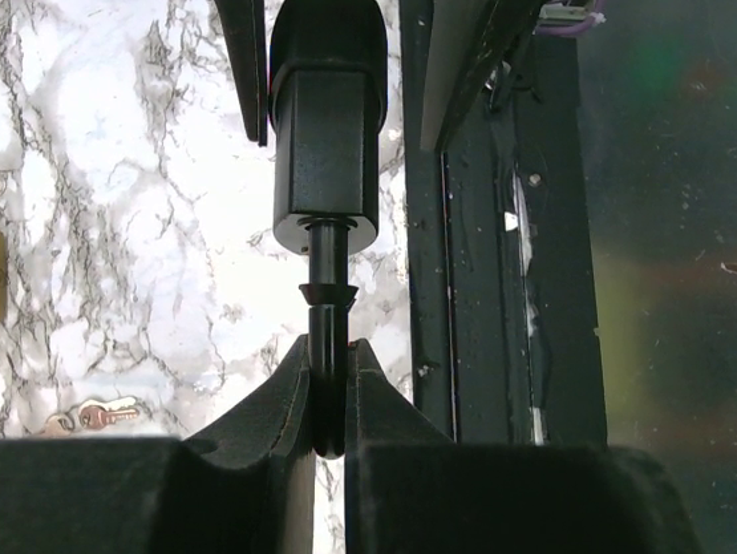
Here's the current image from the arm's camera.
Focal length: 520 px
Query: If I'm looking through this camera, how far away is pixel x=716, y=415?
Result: 44.2 cm
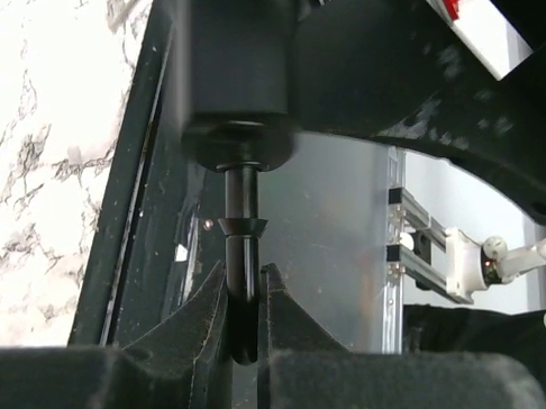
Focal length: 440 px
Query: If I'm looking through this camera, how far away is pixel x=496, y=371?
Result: 3.4 cm
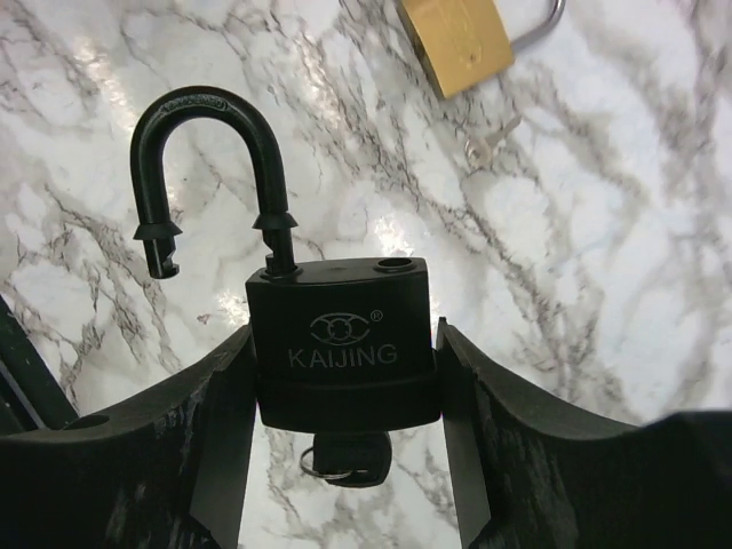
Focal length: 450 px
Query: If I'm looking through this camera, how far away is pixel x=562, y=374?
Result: 33.5 cm
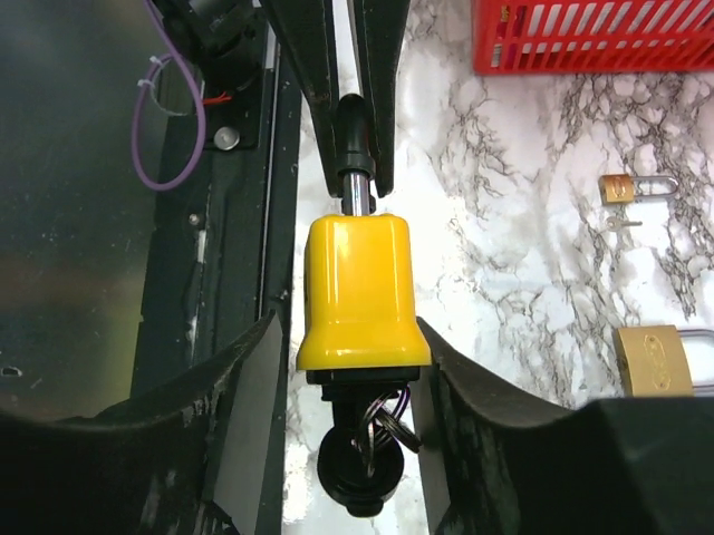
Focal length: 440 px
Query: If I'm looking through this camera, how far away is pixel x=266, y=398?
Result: 12.3 cm
